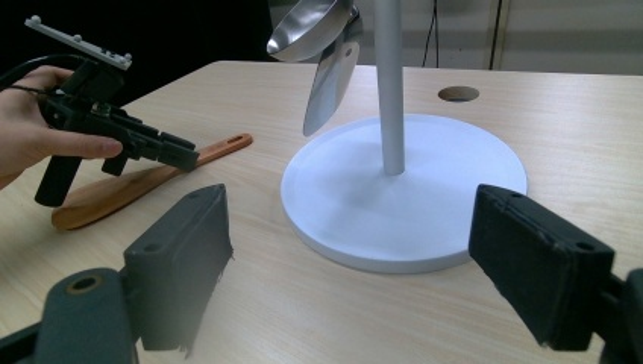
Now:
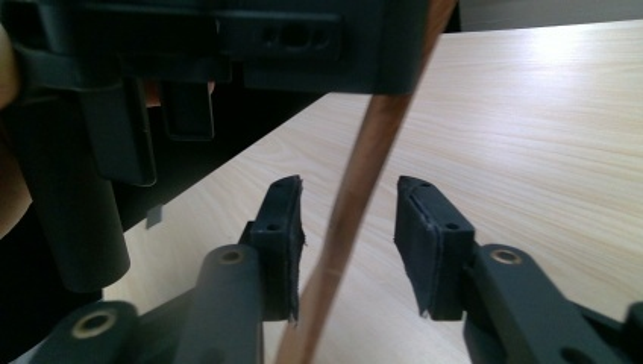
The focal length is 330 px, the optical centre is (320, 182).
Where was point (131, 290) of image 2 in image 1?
out of view
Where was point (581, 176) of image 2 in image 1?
[269, 142]
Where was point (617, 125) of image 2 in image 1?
[296, 117]
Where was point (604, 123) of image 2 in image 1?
[291, 116]
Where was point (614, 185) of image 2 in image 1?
[280, 145]
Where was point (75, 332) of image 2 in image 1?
on the gripper
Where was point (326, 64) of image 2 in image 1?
moved
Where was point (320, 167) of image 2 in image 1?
hidden
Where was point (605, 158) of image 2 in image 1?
[283, 133]
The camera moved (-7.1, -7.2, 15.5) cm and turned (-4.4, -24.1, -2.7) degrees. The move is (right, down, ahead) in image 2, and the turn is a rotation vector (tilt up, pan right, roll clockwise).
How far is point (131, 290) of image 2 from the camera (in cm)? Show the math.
Match in image 1: out of view, so can't triangulate
Depth by eye ≈ 31.5 cm
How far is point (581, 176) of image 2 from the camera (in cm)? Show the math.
Match in image 1: (269, 142)
Lens distortion: small
With the camera's turn undone = (269, 142) rotated by (4.4, 24.1, 2.7) degrees = (413, 115)
Parallax in x = 413 - 581 = -168 px
Pixels from centre = 413 - 320 = 93 px
Depth = (focal length × move right - pixels from centre × move ahead) / parallax = (330 × (-7.1) - 93 × 15.5) / (-168) = (-2343 - 1441.5) / (-168) = -3784.5 / (-168) = 22.5 cm
